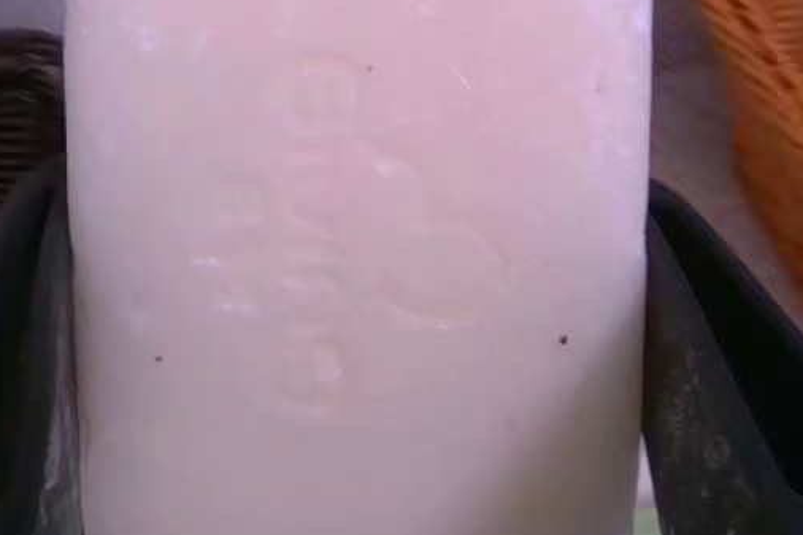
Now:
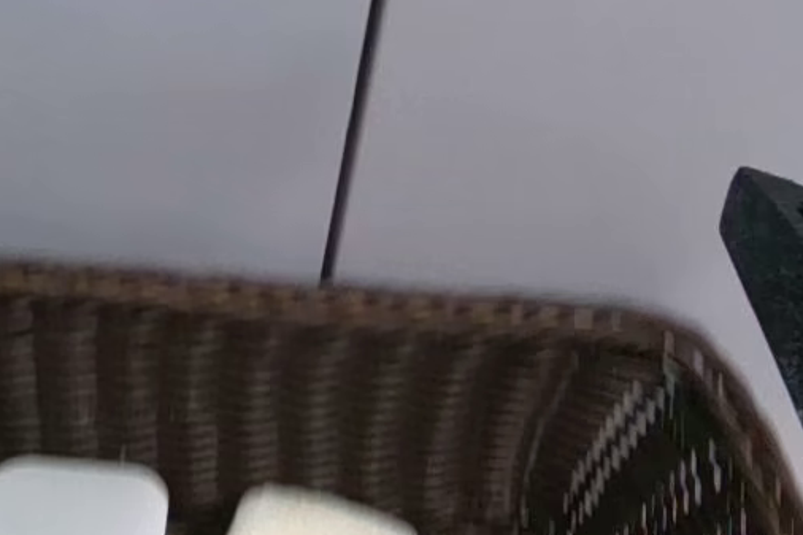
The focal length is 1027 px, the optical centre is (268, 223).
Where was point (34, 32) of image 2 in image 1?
out of view
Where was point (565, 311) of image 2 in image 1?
out of view
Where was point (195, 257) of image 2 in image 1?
out of view
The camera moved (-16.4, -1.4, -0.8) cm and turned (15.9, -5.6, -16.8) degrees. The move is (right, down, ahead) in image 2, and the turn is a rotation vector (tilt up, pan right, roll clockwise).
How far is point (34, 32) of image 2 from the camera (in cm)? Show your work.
Same point in image 1: out of view, so can't triangulate
Depth by eye ≈ 26.3 cm
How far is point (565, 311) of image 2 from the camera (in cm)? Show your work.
Same point in image 1: out of view, so can't triangulate
Depth by eye ≈ 31.9 cm
